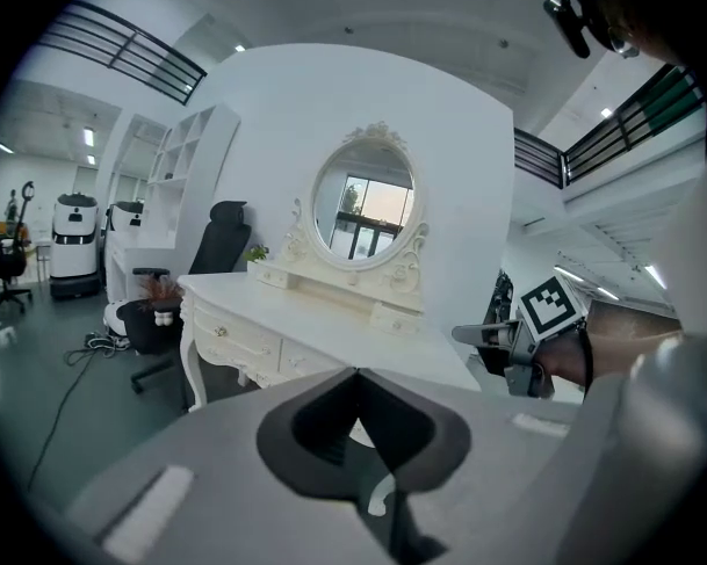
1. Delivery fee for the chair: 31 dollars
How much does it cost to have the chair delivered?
31 dollars
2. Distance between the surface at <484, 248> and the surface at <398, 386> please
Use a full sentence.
The actual distance between the surface at <484, 248> and the surface at <398, 386> is close to 31.7 inches.
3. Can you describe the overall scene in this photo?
A wide-angle view shows a bright, open indoor space with an ornate white dressing table and mirror against a white partition. A black office chair, white shelving and tall white-and-black machines stand to the left, with black railings higher up. A gripper fills the foreground, and a person's arm is near a black-and-white square marker on the right.
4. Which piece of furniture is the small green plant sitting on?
The dressing table
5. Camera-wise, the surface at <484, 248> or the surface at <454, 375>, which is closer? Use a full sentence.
Looking at the surface at <484, 248> and the surface at <454, 375>, what sits nearer the lens is the surface at <454, 375>.
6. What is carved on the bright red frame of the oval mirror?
The frame isn't red; it's off-white, with ornate scrollwork.
